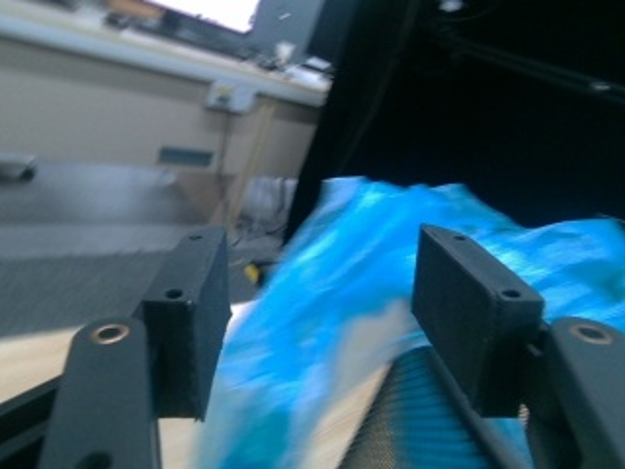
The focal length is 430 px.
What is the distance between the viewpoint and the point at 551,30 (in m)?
1.170

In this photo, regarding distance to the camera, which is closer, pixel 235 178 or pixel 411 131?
pixel 411 131

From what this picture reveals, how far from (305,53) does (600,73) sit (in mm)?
1411

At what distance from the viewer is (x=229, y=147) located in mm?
1600

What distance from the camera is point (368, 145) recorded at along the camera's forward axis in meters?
1.507

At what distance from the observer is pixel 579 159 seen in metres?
1.122

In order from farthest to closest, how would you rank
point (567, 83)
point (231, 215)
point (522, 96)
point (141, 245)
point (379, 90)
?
point (231, 215), point (141, 245), point (379, 90), point (522, 96), point (567, 83)

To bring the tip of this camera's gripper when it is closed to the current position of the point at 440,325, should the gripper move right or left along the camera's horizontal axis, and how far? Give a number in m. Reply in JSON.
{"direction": "right", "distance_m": 0.027}

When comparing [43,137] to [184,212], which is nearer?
[43,137]

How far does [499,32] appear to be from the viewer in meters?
1.274

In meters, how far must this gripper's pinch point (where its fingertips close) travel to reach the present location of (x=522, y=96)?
1.316

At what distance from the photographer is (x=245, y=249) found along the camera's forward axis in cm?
185.5

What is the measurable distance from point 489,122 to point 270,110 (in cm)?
76.3

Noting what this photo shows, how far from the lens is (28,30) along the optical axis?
1.033 m

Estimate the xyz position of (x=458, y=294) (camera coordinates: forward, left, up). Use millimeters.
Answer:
(88, -29, -12)

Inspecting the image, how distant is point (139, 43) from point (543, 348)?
139.6cm

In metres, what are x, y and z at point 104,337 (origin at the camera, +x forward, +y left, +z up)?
(0.063, 0.032, -0.016)

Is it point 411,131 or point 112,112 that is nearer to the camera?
point 112,112

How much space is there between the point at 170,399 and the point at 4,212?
1.746 metres

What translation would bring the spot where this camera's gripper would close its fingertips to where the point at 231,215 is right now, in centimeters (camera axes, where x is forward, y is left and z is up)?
(169.1, 35.1, 8.7)

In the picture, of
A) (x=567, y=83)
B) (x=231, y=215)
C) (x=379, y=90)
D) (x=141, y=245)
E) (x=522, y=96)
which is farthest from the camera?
(x=231, y=215)

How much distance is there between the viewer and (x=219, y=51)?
5.251 feet

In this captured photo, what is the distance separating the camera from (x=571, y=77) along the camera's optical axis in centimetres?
111.3

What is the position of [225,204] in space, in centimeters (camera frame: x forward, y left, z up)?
(176.9, 36.9, 12.8)

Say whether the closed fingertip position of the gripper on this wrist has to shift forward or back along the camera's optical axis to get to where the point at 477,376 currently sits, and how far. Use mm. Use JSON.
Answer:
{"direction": "back", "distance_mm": 34}

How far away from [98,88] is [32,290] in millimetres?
629

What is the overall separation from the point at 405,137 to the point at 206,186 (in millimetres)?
903
